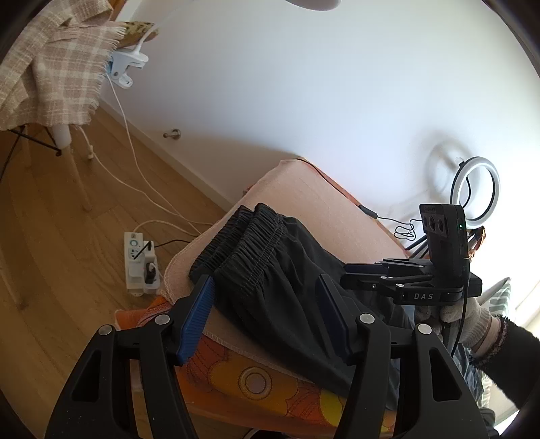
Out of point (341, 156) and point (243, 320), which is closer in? point (243, 320)
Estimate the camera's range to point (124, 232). 464 millimetres
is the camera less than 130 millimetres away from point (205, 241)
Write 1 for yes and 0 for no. 0
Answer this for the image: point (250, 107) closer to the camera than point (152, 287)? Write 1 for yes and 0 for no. 0
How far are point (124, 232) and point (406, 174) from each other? 879 millimetres
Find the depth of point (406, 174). 563 millimetres
